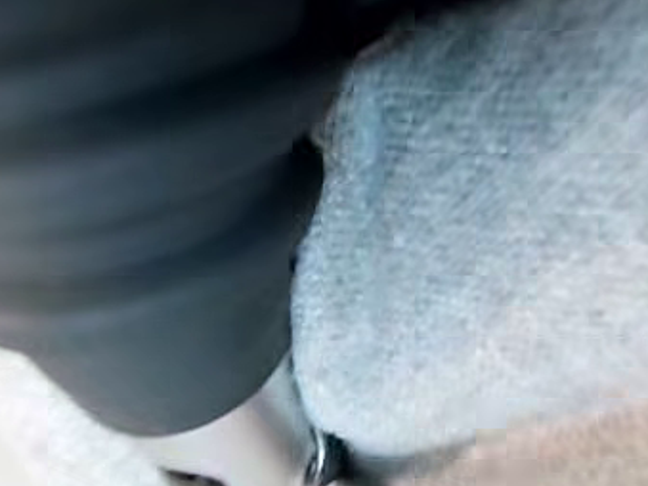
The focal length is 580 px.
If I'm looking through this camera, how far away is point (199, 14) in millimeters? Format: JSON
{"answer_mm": 102}
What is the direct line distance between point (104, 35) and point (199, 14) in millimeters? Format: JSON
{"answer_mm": 16}
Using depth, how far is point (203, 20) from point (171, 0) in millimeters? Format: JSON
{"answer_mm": 6}
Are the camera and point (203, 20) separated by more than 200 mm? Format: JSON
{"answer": false}
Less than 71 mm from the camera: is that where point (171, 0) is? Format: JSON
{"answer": false}
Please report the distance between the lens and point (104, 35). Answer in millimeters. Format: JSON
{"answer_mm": 104}
